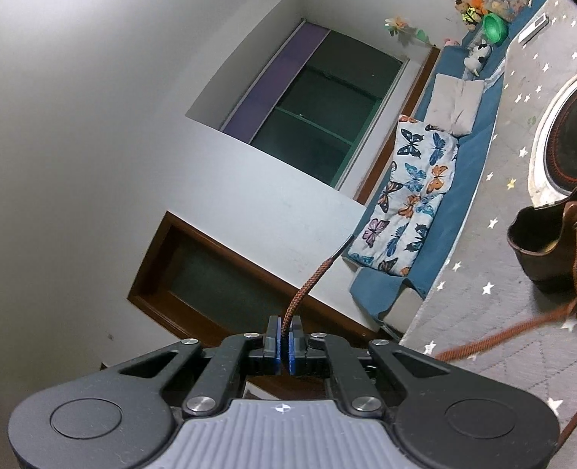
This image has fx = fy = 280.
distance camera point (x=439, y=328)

37.7 cm

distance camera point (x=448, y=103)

176.6 cm

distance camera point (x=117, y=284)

220.6 cm

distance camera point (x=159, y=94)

221.4 cm

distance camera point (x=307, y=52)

293.8 cm

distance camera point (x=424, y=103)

194.2 cm

